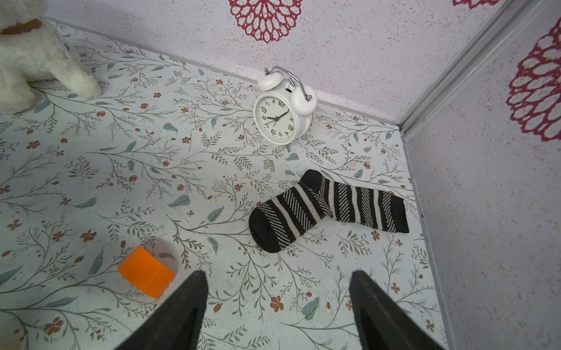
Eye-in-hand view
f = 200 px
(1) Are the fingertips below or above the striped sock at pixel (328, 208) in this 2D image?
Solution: Below
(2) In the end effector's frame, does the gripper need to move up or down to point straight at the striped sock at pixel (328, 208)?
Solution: Down
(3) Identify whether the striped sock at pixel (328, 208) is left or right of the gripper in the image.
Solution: right
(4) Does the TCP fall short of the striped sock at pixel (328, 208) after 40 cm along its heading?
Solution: No
